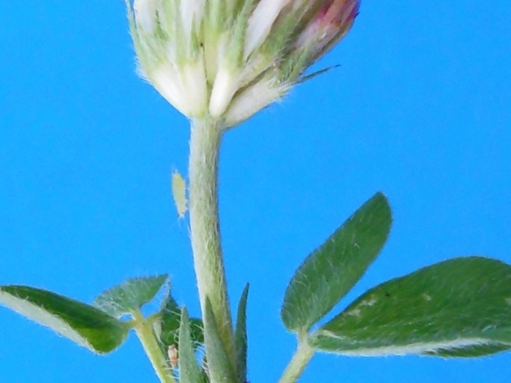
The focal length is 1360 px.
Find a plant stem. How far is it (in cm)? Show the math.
Pixel: (209, 223)
Edge pixels: (198, 118), (232, 358)
Apparent size = sqrt((232 - 198)**2 + (358 - 118)**2) = 242 px
True size ~ 1.1 cm
Distance from the camera = focal length * true size / apparent size = 1360 * 1.1 / 242 = 6.2 cm
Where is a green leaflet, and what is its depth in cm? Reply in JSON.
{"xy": [438, 313], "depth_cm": 5.8}
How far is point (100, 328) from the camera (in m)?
0.06
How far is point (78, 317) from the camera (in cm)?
6.0
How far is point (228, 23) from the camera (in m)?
0.06
